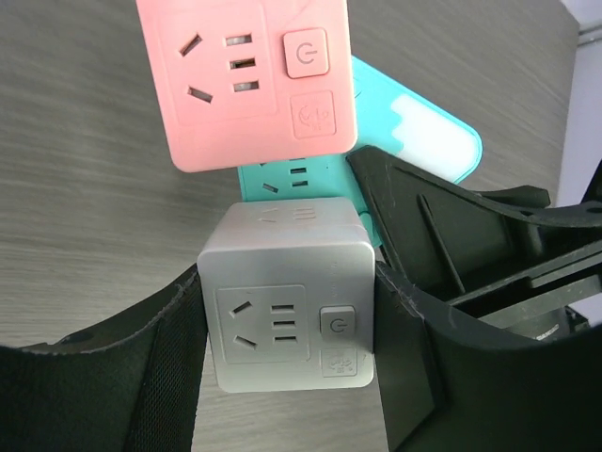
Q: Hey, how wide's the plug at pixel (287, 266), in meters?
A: 0.056 m
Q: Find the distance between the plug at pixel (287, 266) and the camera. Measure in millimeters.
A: 121 mm
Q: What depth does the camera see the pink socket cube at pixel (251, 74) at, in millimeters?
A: 109 mm
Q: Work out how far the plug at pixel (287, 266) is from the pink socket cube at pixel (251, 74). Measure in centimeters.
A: 6.0 cm
